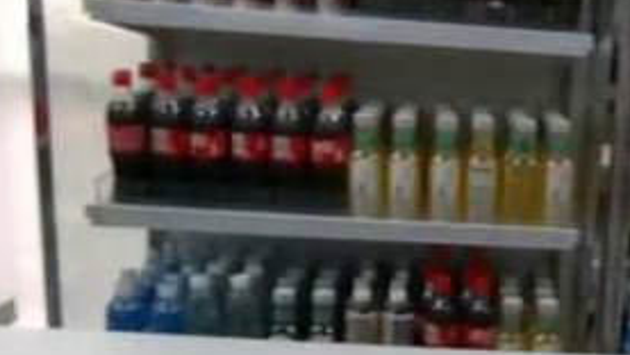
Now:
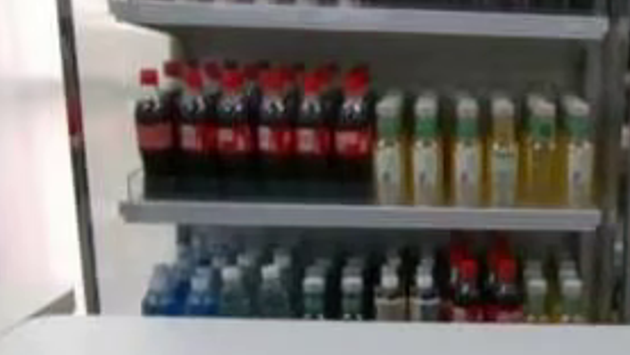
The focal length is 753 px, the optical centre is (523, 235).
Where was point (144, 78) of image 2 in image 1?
[117, 79]
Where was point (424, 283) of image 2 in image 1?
[397, 297]
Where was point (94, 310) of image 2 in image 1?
[51, 316]
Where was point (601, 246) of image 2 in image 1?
[579, 266]
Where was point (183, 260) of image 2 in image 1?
[152, 266]
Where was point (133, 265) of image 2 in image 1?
[97, 269]
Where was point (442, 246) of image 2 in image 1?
[417, 260]
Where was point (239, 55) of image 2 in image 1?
[217, 59]
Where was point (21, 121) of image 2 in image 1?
out of view
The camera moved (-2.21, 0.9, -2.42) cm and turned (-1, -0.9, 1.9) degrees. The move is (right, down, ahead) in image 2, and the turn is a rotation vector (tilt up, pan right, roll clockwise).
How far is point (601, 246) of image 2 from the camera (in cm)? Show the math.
In image 1: (579, 266)
Lens distortion: small
Without the rotation = (579, 266) rotated by (1, 0.9, -1.9) degrees = (592, 251)
Parallax in x = 592 − 601 = -9 px, too small to triangulate
Depth ≈ 145.7 cm
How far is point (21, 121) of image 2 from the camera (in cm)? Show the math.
In image 1: out of view, so can't triangulate
Depth ≈ 199.5 cm
